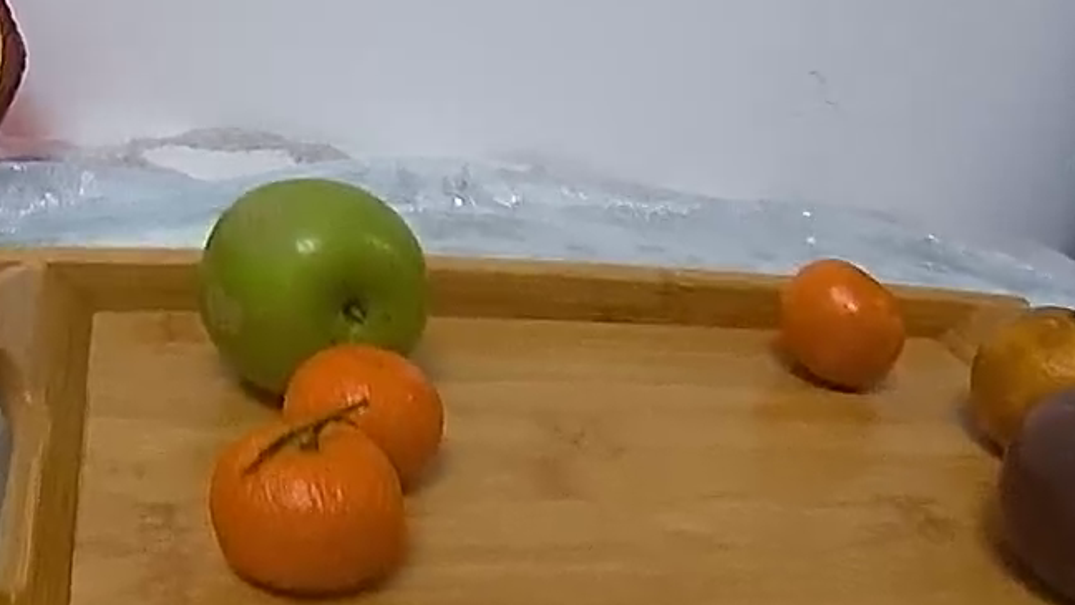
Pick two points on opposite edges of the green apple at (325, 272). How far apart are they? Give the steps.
Real size ≈ 5.8 cm
Edge pixels: (202, 311), (420, 244)
Size in the image = sqrt((420 - 202)^2 + (311 - 244)^2) = 228 px
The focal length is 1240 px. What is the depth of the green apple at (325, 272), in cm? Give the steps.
Depth = focal length * real size / size in the image = 1240 * 5.8 / 228 = 31.5 cm
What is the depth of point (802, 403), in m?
0.369
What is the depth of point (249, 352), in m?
0.305
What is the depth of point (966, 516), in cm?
31.9
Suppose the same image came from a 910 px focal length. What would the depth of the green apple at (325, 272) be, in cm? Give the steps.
Depth = focal length * real size / size in the image = 910 * 5.8 / 228 = 23.1 cm
